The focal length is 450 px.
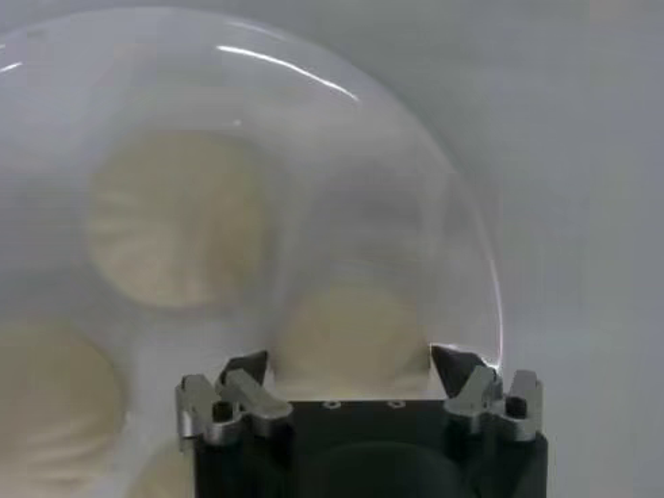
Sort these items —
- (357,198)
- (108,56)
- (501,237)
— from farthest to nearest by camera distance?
(501,237)
(357,198)
(108,56)

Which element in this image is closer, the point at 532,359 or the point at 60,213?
the point at 60,213

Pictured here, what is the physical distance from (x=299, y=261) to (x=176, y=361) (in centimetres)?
7.8

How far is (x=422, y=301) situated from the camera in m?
0.238

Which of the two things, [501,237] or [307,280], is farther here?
[501,237]

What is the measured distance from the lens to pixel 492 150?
25.6cm

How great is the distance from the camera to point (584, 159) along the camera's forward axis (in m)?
0.270

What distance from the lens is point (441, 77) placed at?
0.248 meters

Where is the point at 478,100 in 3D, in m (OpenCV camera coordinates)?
(0.083, -0.084, 0.253)

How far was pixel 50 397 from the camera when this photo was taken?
0.199 meters

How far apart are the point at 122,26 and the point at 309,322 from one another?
0.157m

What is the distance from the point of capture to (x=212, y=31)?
195 mm

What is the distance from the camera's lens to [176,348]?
0.218 meters

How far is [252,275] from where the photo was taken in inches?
8.81

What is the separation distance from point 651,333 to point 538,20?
21.0cm

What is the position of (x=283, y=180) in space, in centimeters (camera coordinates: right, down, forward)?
(-2.4, -3.4, 22.3)

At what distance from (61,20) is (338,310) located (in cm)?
18.9

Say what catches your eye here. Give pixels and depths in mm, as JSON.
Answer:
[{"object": "neighbour", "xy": [179, 217], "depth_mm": 213}]
